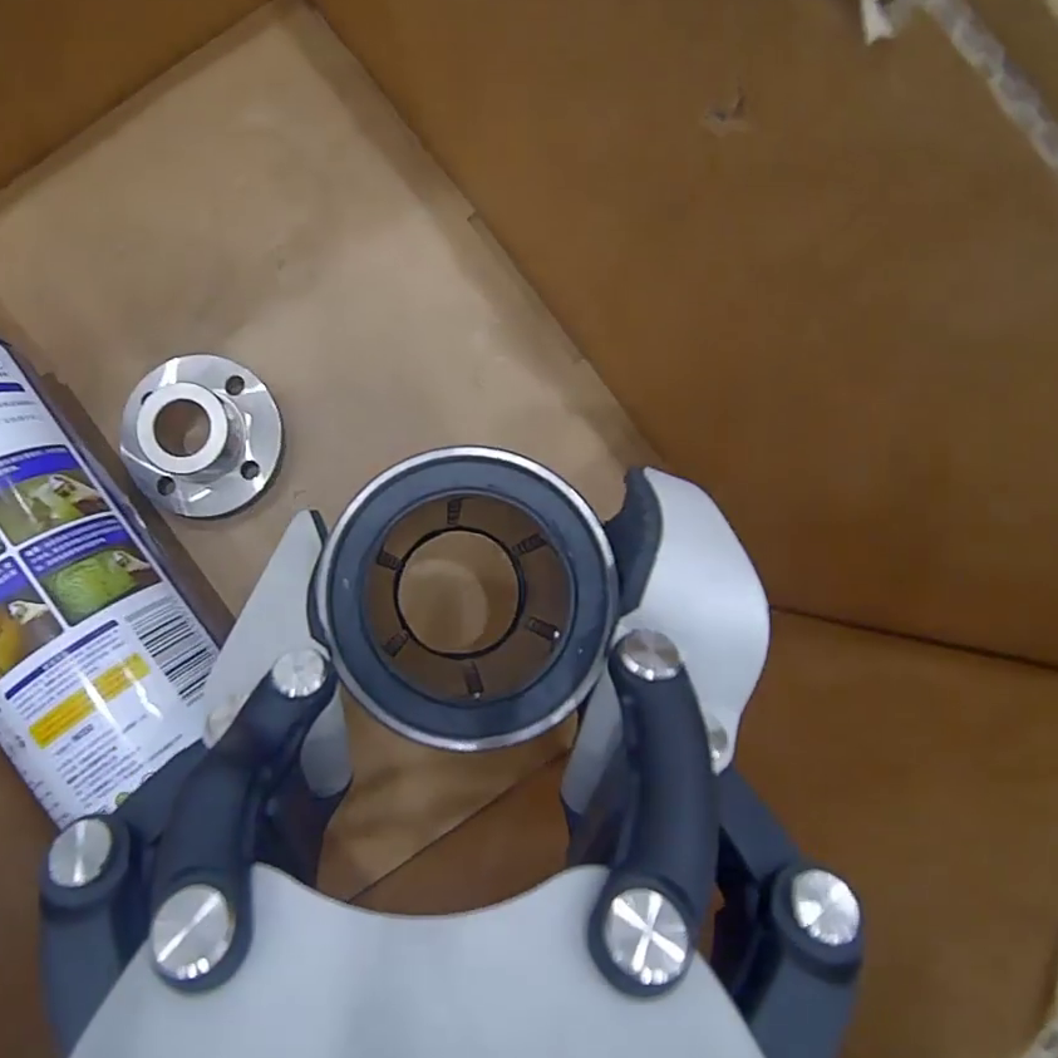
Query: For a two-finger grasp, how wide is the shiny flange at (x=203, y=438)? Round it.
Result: 6 centimeters
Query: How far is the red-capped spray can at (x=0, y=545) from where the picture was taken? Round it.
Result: 15 centimeters
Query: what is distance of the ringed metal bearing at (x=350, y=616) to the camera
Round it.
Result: 10 centimeters
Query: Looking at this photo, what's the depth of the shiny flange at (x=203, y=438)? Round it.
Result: 21 centimeters
